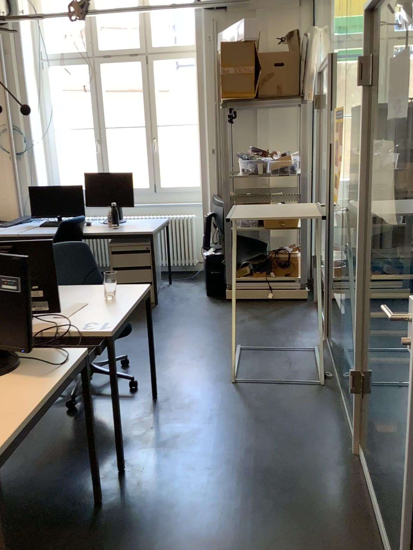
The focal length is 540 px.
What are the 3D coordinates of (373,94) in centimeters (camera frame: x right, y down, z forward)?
(72, -78, 233)

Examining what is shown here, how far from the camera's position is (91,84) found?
2.50m

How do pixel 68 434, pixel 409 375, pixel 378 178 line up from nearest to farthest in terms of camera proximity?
pixel 409 375 → pixel 378 178 → pixel 68 434

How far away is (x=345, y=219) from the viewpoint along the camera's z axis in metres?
3.61

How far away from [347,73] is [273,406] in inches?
92.8

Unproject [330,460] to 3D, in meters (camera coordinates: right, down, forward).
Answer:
(0.61, 0.91, 2.70)

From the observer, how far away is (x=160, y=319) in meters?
4.90

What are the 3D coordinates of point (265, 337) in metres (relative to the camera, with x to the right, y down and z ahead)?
(0.48, 0.50, 4.38)

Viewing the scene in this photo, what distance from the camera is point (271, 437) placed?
2.93 metres

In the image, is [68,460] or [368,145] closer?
[368,145]

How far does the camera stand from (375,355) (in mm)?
2583

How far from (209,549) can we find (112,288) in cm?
157

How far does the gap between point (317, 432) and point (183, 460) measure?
2.46 feet

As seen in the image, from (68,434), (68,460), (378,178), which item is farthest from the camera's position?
(68,434)

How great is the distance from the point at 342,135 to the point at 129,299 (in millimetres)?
1934

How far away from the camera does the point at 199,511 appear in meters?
2.37

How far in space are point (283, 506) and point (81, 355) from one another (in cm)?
110

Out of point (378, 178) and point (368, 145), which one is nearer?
point (368, 145)

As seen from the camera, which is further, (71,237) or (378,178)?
(71,237)

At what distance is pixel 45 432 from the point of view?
9.99 feet

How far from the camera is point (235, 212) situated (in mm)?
3270

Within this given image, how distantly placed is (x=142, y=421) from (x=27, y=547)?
1.03 m

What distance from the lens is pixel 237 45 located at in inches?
179
